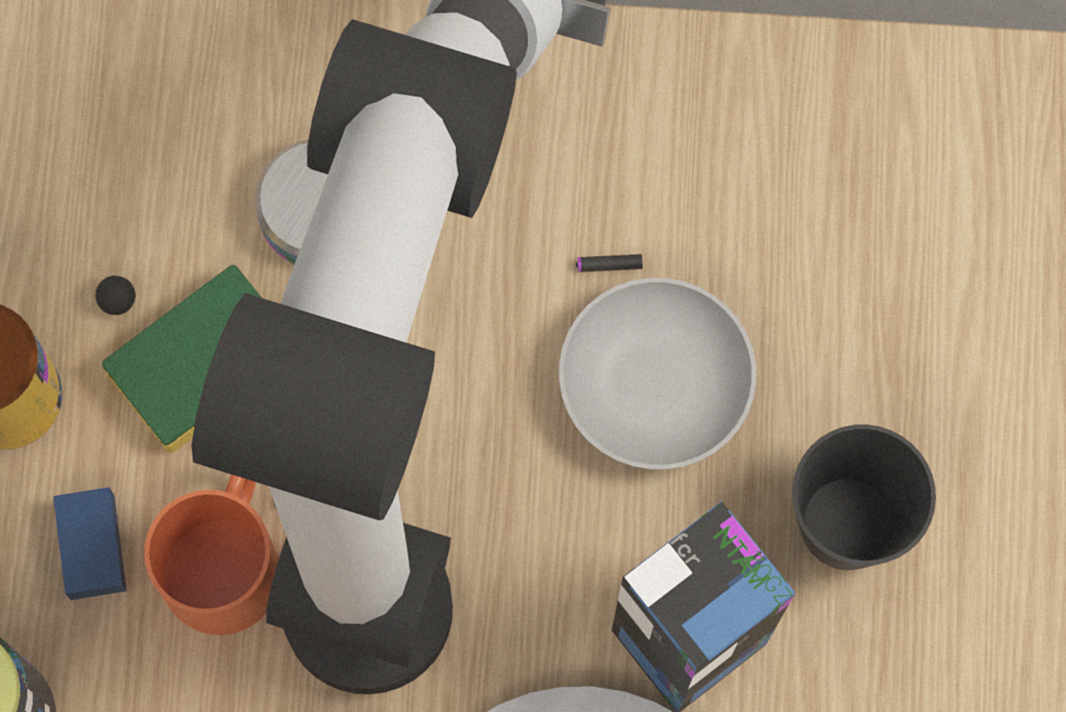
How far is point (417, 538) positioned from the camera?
5.680 ft

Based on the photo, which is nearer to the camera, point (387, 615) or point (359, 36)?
point (359, 36)

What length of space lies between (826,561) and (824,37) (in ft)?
1.236

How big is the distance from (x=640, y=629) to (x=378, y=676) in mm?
185

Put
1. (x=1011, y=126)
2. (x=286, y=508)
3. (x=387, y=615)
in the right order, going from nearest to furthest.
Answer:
(x=286, y=508) → (x=387, y=615) → (x=1011, y=126)

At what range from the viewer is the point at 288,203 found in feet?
6.222

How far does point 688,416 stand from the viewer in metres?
1.893

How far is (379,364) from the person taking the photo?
1.304m

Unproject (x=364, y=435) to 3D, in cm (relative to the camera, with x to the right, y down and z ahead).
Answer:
(-7.7, 3.6, 129.2)

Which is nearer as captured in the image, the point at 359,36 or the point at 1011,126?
the point at 359,36

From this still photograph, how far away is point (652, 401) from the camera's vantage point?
1.895 m

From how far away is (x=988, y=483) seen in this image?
1887 millimetres

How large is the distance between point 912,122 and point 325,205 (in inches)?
25.41

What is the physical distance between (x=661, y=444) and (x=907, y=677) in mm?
223

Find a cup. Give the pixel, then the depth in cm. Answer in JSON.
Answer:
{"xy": [863, 497], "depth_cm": 188.0}

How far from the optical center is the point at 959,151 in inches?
76.61

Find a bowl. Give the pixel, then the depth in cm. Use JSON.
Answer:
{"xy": [657, 373], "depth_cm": 190.0}

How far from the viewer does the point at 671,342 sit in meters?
1.906

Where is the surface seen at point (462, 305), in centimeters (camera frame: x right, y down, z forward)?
(-4.8, -3.4, 191.6)
